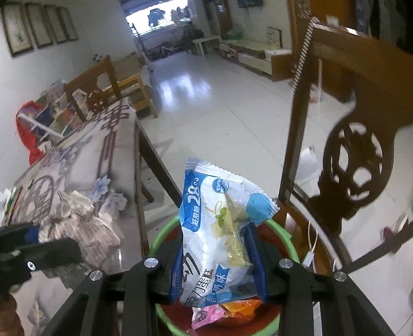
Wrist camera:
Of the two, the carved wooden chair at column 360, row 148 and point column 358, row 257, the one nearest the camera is the carved wooden chair at column 360, row 148.
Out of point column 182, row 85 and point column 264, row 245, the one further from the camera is point column 182, row 85.
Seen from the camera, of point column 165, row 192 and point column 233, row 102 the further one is point column 233, row 102.
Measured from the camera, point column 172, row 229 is 308 millimeters away.
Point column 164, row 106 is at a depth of 2294 millimeters.
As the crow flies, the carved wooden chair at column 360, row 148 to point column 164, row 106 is 2326 millimeters.
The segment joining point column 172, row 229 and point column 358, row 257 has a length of 988 millimeters.
